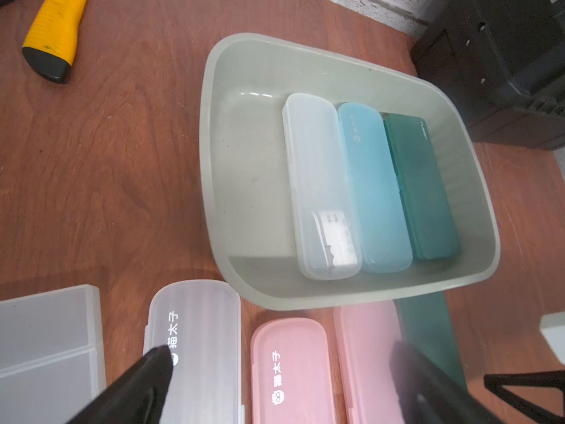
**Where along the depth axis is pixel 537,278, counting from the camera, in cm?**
39.1 cm

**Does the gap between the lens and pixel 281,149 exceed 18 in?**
no

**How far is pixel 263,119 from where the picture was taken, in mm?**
293 mm

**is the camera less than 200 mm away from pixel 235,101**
no

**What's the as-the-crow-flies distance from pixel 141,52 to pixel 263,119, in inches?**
5.9 in

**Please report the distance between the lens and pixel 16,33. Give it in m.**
0.233 m

